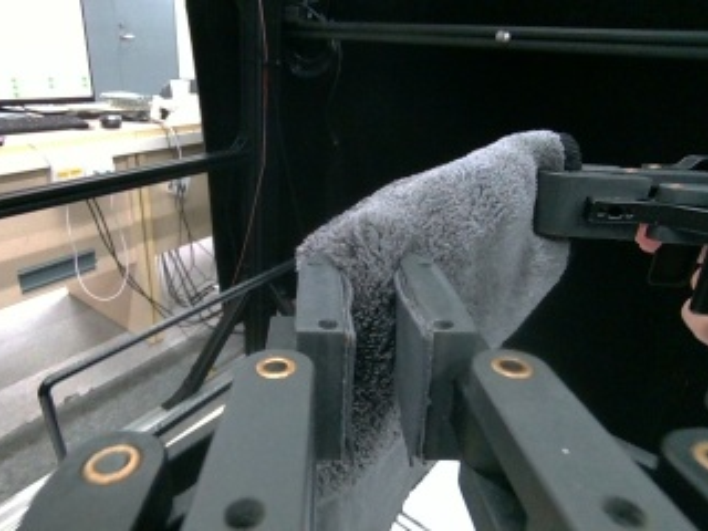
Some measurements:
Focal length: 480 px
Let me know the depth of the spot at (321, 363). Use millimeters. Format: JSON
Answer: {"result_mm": 81}
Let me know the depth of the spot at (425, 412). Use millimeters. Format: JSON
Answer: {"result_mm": 82}
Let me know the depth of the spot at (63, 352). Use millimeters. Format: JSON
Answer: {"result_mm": 1519}
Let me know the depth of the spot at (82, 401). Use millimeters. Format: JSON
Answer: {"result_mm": 1338}
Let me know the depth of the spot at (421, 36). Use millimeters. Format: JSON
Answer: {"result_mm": 1047}
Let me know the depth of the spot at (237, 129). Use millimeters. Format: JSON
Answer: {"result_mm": 1286}
